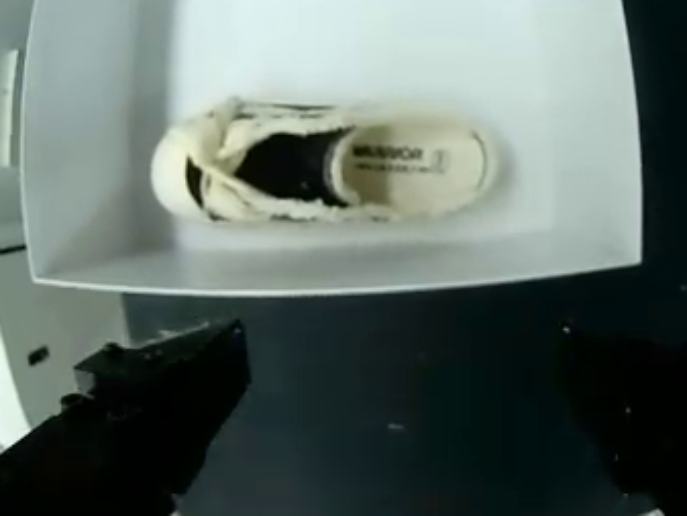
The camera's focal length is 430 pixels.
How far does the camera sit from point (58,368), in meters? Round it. Point (58,368) sits about 0.77 m away.
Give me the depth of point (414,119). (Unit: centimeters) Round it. It's roughly 29 cm from the lens.
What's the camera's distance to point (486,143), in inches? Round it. Looks like 11 in.
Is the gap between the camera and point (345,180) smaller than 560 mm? yes
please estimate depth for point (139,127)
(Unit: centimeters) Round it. I'd say 35 cm.
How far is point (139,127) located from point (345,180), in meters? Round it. My estimate is 0.20 m.
